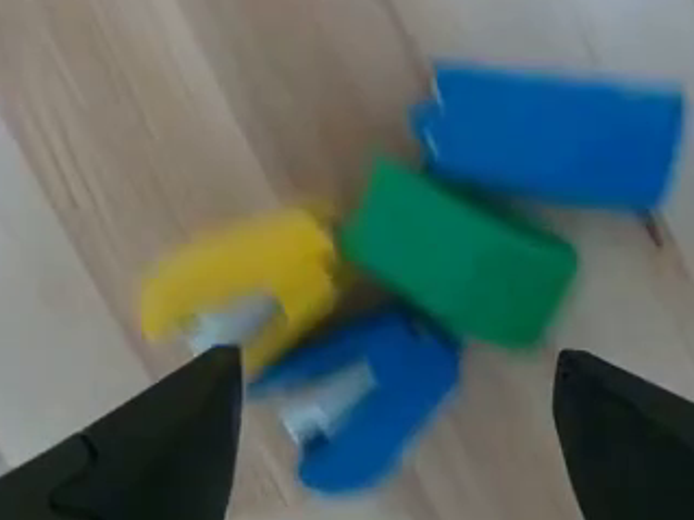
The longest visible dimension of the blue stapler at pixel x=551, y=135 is 38 mm.
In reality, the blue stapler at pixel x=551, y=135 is 18 mm wide.
